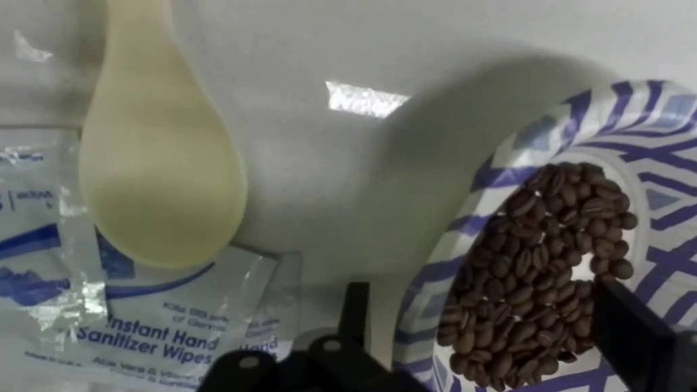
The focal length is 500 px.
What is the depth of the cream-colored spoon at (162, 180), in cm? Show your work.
Real size ≈ 5.1 cm
Endpoints: (104, 54), (200, 263)
Size in pixels = sqrt((200 - 104)^2 + (263 - 54)^2) = 230 px
Distance from the camera = focal length * real size / size in pixels = 500 * 5.1 / 230 = 11.1 cm
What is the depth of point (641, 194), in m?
0.193
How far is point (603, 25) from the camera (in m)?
0.164
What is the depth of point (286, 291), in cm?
15.3
